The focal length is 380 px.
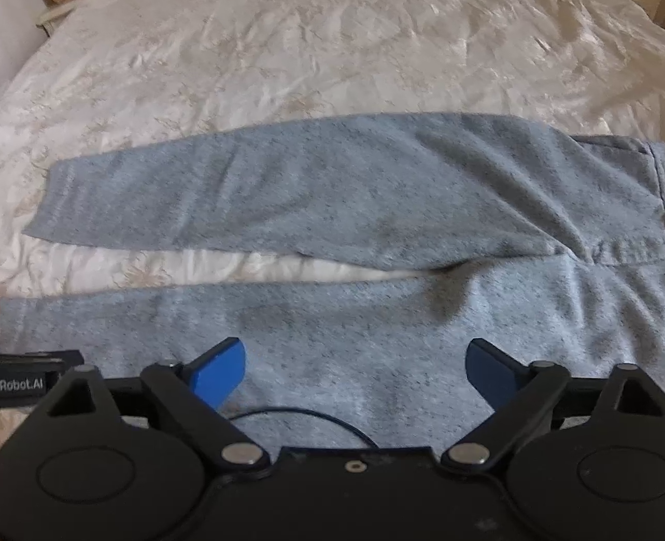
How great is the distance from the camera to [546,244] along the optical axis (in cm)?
33.6

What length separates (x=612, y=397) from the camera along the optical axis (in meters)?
0.064

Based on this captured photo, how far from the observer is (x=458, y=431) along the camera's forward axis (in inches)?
11.17

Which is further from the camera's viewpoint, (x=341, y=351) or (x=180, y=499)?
(x=341, y=351)

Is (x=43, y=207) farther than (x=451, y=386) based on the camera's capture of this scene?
Yes

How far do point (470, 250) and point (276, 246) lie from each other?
19.1 centimetres

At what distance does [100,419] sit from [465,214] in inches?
14.50

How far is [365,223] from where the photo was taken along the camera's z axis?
381mm

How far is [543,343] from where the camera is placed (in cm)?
30.3

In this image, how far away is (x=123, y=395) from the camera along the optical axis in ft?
0.260

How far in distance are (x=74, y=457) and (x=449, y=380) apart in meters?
0.299

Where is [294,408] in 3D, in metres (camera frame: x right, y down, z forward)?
(-0.033, 0.117, 0.308)

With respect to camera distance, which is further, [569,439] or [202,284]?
[202,284]

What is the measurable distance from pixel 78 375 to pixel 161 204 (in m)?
0.407

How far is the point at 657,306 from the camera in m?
0.288

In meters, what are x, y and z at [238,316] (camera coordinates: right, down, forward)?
(-0.089, 0.044, 0.356)

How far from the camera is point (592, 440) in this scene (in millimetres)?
52
